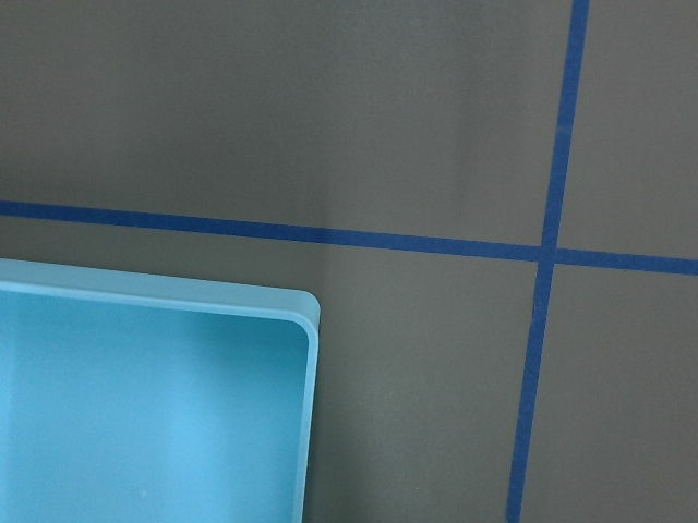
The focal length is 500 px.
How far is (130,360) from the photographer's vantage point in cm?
33.9

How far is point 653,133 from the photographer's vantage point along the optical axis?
12.58 inches

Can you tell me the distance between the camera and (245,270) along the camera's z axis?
1.105 ft

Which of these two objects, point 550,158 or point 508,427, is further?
point 508,427

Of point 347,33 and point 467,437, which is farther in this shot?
point 467,437

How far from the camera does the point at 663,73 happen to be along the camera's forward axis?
0.315 metres

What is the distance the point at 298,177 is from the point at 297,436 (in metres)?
0.175

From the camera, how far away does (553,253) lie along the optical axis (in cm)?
33.0

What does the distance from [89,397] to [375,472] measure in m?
0.203

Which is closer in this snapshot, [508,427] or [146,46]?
[146,46]

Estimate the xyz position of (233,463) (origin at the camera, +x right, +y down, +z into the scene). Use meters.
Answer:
(-0.079, 0.140, 0.346)

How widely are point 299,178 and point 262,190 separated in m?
0.026

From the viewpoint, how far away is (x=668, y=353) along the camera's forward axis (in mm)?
336

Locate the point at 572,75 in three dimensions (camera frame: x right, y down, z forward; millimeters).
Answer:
(140, -116, 317)

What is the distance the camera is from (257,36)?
319 millimetres

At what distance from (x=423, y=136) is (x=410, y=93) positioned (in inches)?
1.13

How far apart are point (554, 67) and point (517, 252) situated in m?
0.119

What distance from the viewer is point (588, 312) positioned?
1.096ft

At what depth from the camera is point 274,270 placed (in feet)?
1.103

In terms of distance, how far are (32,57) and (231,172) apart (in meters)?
0.148

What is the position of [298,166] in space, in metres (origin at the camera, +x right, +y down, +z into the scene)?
(-0.033, -0.061, 0.328)
